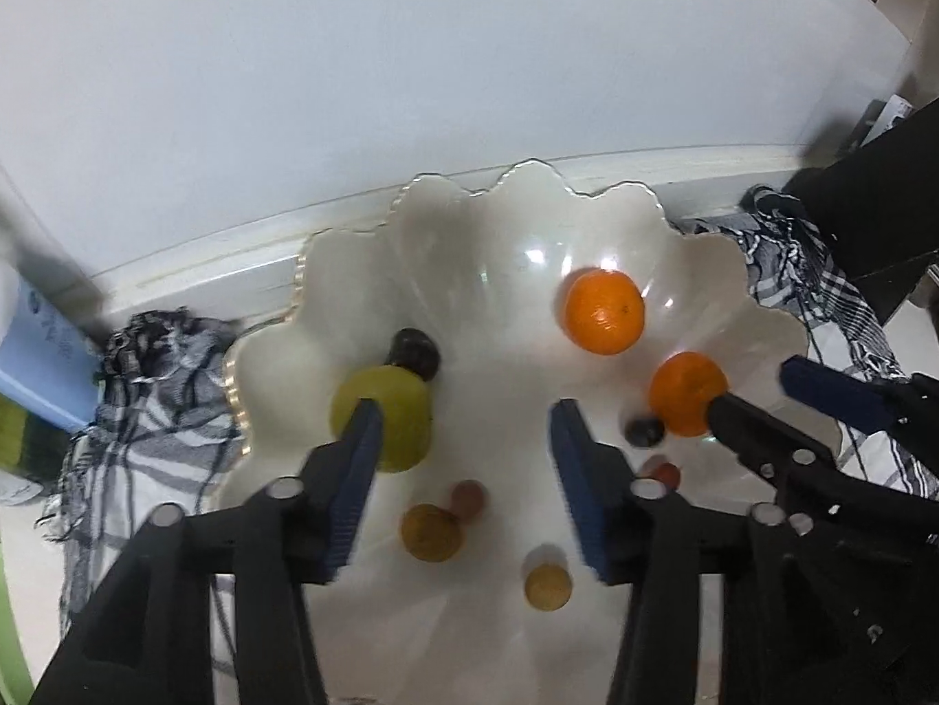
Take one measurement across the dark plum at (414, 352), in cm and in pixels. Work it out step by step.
True span ≈ 2.7 cm
Endpoints: (391, 342), (440, 364)
Span in the image = √((440 − 391)² + (364 − 342)²) = 54 px
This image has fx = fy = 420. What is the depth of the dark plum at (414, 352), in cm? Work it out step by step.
Distance from the camera = focal length × true span / span in the image = 420 × 2.7 / 54 = 21.0 cm
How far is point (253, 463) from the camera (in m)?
0.143
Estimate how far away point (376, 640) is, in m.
0.126
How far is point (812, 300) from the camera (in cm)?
27.7
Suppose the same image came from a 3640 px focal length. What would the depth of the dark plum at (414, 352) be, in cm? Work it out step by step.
Distance from the camera = focal length × true span / span in the image = 3640 × 2.7 / 54 = 182.0 cm
